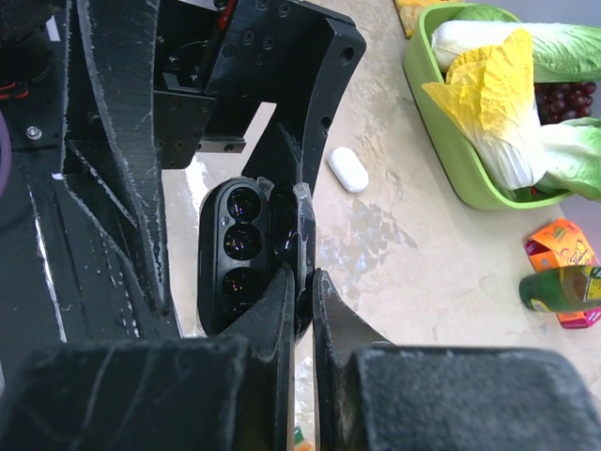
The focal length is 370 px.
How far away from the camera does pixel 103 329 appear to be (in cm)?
35.8

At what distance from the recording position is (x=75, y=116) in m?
0.139

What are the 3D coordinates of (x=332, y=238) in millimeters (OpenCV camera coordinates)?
(33, 9, 486)

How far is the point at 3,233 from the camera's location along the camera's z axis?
13.63 inches

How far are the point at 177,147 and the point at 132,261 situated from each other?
6.4cm

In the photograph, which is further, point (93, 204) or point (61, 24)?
point (61, 24)

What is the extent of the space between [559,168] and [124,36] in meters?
0.590

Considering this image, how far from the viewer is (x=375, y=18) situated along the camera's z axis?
2.077 ft

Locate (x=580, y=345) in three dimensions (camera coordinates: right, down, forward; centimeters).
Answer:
(45.8, 19.1, 61.2)

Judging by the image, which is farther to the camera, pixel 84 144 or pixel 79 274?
pixel 79 274

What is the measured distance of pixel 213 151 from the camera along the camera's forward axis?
0.210m

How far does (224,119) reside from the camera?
0.195 meters

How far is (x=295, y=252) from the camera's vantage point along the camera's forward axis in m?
0.138

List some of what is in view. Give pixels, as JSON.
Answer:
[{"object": "green basket", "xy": [423, 94]}]

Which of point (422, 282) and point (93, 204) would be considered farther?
point (422, 282)

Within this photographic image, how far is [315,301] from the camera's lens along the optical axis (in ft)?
0.343

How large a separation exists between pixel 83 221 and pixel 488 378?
1.397 feet

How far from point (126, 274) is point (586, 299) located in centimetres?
58.4
